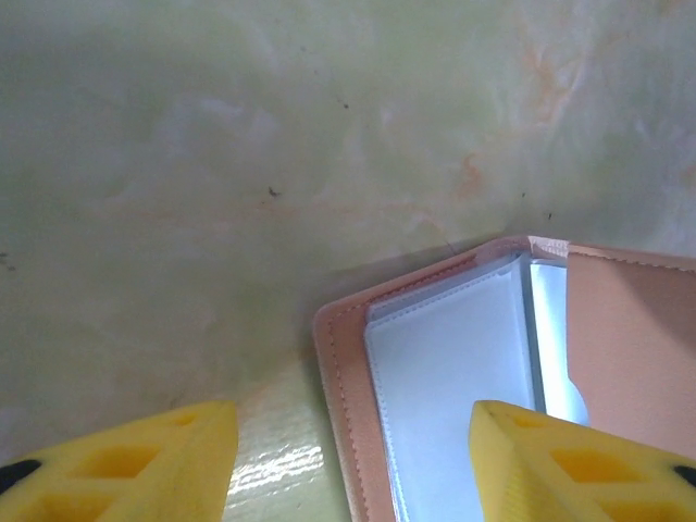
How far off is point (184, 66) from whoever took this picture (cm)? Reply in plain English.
Roughly 8.9cm from the viewpoint.
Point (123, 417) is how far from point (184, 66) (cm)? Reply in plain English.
About 7.4cm, straight-line.
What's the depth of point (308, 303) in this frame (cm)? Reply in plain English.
That's 10.8cm.
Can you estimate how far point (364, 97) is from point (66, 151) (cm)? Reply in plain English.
7.0cm
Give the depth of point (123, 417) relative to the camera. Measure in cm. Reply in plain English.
I'd say 8.8cm.
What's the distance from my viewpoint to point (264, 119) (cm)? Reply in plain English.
Somewhere near 9.9cm.
